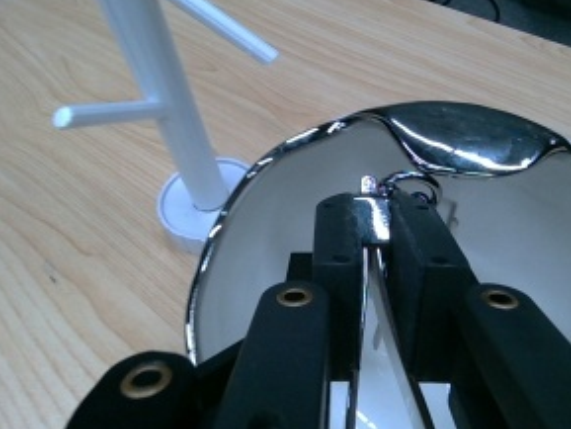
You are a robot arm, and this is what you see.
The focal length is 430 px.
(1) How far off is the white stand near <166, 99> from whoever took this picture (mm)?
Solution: 182
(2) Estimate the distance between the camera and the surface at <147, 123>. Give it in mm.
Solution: 312
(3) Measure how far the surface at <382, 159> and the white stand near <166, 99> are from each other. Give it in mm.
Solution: 106
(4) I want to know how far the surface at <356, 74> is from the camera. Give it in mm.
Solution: 314
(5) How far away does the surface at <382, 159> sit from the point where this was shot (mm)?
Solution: 113
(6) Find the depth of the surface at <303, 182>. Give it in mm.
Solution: 135
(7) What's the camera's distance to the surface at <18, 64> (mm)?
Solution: 378
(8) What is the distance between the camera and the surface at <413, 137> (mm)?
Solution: 109
